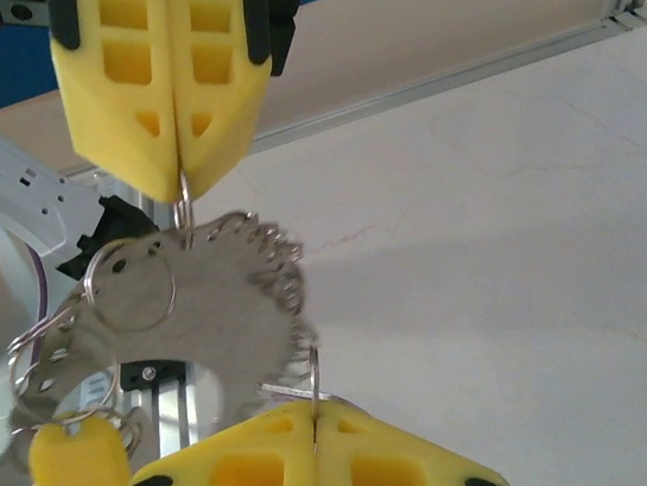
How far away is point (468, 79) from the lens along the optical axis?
0.700m

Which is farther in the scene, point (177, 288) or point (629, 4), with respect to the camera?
point (629, 4)

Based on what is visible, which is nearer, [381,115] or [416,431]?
[416,431]

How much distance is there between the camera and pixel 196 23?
0.116 m

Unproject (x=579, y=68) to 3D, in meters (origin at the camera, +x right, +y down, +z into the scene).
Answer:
(0.346, -0.235, 0.642)

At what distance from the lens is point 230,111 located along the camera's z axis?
0.113 metres

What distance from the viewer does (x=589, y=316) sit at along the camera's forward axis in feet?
1.423

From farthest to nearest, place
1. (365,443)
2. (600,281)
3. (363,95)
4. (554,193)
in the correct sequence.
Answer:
(363,95)
(554,193)
(600,281)
(365,443)

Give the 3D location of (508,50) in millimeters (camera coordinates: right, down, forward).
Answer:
(293, -305, 753)

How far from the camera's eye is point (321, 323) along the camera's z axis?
0.483m

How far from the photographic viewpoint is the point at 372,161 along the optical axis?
2.011 feet

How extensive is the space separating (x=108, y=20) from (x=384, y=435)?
10.8 centimetres

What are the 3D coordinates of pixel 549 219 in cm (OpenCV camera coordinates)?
(24.2, -2.5, 50.7)

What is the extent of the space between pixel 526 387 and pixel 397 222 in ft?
0.732

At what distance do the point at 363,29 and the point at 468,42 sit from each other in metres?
0.179

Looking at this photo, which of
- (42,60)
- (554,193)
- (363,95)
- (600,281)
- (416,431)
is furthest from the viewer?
(363,95)

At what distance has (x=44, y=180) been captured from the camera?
389mm

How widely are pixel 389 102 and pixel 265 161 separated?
20.1 centimetres

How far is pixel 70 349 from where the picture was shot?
0.114 meters

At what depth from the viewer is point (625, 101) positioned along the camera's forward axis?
1.932ft

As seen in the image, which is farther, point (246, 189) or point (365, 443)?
point (246, 189)

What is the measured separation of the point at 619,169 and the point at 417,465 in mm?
569

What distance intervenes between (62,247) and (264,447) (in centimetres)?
38.7
